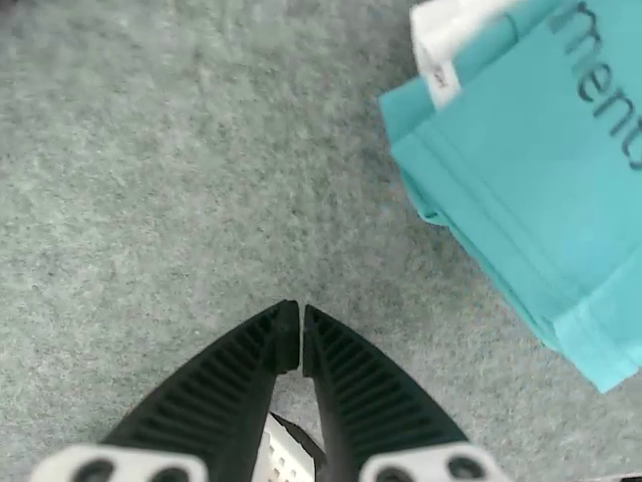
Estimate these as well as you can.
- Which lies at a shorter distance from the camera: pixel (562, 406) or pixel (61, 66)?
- Pixel (61, 66)
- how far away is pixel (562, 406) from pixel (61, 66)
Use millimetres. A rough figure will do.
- 318 mm
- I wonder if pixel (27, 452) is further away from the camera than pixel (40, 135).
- Yes
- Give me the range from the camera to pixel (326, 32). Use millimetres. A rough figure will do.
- 199 mm
